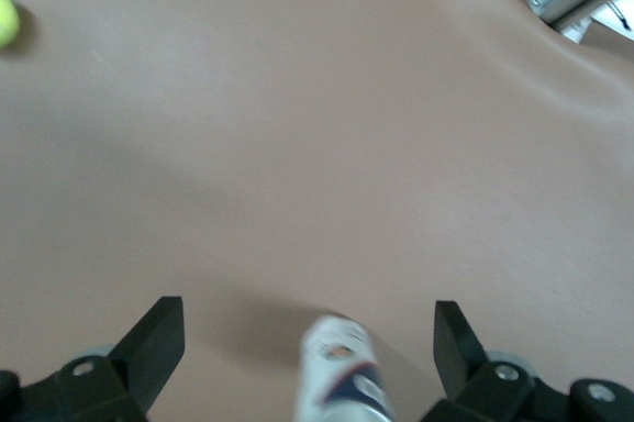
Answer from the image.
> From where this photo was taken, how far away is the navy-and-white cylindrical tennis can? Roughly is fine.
340 mm
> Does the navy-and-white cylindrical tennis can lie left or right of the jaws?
right
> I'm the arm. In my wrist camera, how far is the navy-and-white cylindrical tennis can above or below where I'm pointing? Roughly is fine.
down 134 mm
